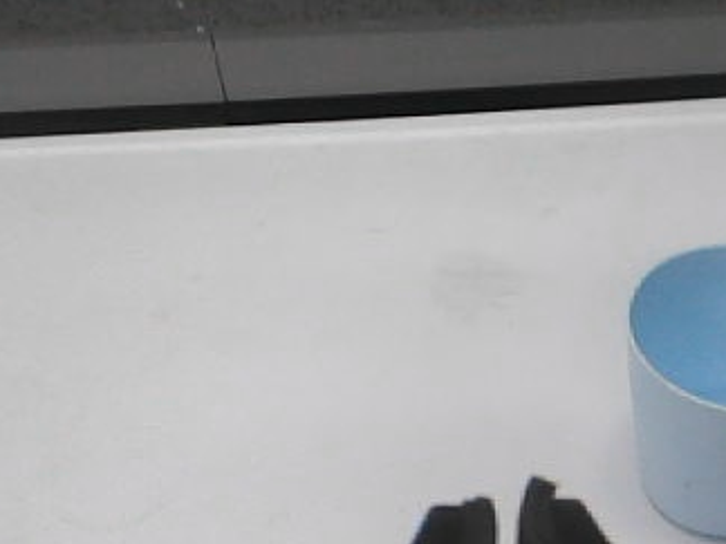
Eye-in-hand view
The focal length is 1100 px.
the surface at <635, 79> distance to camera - 0.561 m.
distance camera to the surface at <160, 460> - 0.425 m.
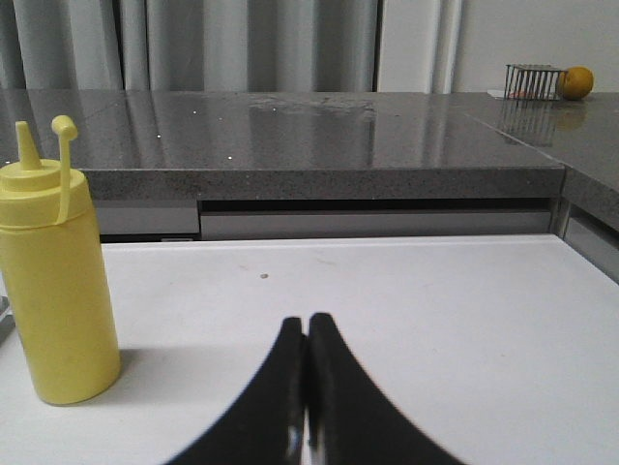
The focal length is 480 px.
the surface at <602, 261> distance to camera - 0.548 m.
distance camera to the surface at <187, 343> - 0.421 m.
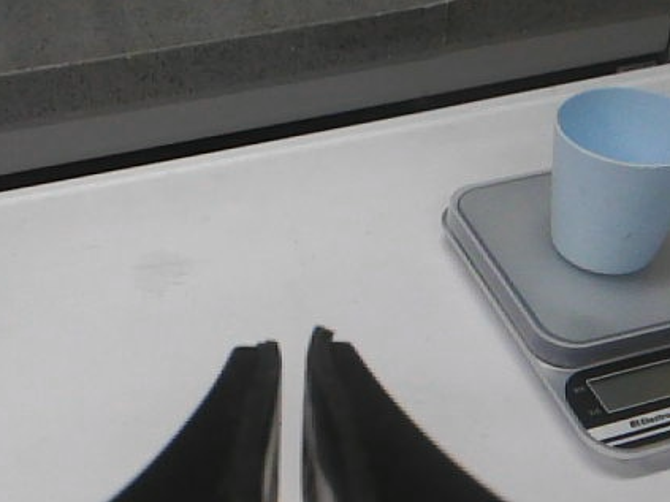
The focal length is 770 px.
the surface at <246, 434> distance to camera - 0.088 m.
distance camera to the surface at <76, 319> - 0.482 m.
